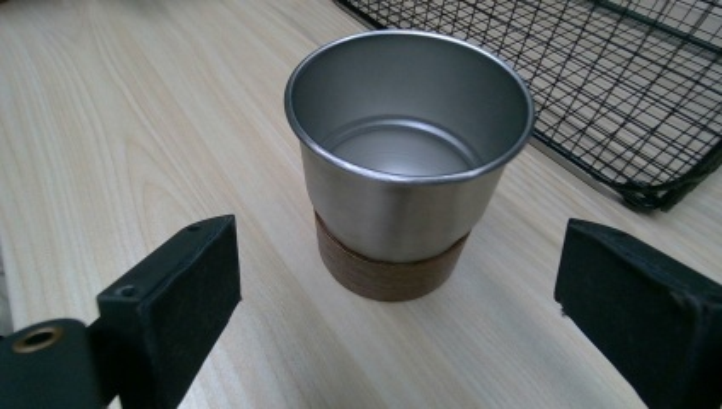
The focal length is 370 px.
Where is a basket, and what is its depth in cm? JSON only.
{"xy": [615, 60], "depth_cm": 28.6}
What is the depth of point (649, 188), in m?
0.184
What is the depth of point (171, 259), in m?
0.069
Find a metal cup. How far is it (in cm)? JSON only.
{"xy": [409, 106], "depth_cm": 16.6}
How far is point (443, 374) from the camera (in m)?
0.145
